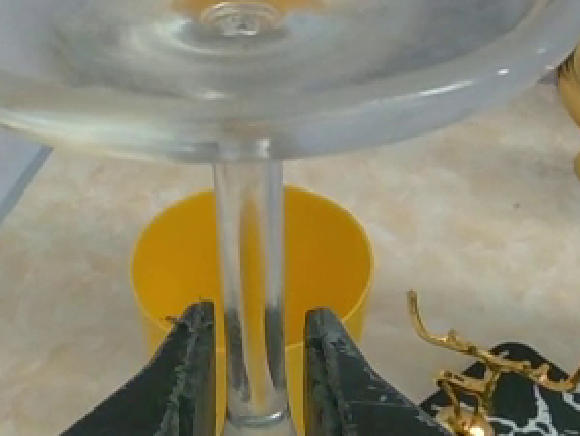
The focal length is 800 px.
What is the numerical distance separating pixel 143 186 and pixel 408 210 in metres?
0.19

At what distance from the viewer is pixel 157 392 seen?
0.338 ft

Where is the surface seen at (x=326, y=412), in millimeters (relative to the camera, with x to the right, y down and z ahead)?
(5, 25, 104)

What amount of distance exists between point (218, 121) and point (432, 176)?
1.624 ft

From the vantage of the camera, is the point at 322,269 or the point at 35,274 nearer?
the point at 322,269

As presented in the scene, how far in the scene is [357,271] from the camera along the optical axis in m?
0.28

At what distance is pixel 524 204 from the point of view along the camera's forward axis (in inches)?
21.83

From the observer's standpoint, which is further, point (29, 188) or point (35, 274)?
point (29, 188)

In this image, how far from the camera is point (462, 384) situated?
36.7 centimetres

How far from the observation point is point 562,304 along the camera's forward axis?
0.48 metres

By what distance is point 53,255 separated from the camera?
51.1 centimetres

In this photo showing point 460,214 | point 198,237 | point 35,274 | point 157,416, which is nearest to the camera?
point 157,416

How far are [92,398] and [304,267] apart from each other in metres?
0.21

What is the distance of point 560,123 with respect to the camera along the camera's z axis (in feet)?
2.07

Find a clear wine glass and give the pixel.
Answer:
[237,1]

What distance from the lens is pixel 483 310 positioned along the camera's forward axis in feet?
1.57

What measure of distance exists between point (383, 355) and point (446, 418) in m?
0.03

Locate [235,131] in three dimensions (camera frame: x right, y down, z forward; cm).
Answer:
(-0.7, -1.0, 9.6)
